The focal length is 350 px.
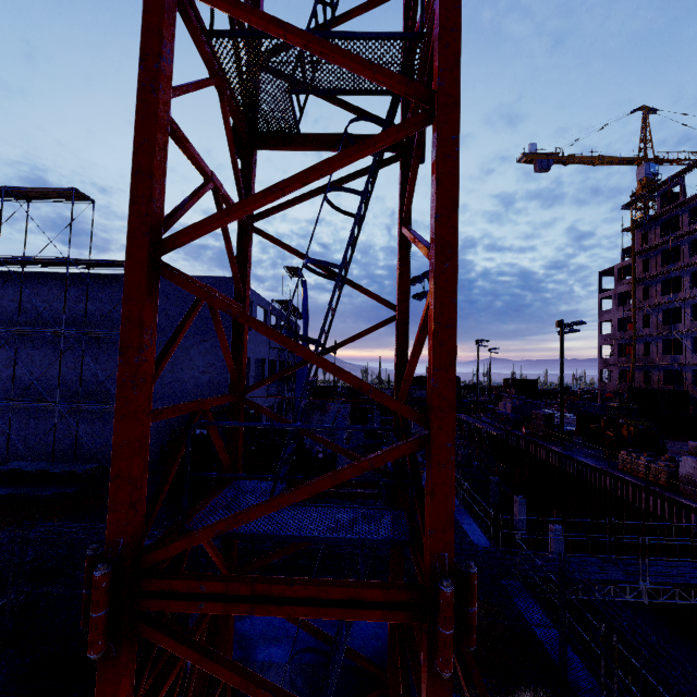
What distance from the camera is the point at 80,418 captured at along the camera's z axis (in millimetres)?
20781

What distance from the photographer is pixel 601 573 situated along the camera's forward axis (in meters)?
11.5

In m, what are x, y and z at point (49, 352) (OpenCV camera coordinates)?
(-18.05, 0.23, 21.05)

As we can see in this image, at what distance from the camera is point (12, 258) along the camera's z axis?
770 inches

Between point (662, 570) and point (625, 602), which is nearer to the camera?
point (662, 570)

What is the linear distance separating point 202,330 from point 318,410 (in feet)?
96.0

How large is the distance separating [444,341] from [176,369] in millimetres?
21352

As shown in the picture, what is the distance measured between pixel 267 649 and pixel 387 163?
7.34 metres

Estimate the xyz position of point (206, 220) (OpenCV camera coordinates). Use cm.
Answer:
(-109, -99, 268)

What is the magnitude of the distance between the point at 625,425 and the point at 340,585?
31.9 m

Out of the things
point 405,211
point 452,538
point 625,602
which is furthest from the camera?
point 625,602

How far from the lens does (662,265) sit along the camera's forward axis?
47.6 meters

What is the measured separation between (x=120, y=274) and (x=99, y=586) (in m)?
23.3

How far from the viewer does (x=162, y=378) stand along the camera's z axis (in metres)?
20.8

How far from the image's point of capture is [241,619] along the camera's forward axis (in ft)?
18.8

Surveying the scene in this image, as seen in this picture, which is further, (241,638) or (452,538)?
(241,638)

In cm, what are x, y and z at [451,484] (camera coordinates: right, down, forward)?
(74, 97, 249)

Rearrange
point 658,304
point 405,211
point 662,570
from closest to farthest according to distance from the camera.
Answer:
point 405,211 → point 662,570 → point 658,304

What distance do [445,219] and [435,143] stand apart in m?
0.63

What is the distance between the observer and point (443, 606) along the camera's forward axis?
7.45 ft

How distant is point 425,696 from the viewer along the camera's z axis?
2445mm

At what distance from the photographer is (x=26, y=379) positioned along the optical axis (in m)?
21.0

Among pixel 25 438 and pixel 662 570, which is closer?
pixel 662 570
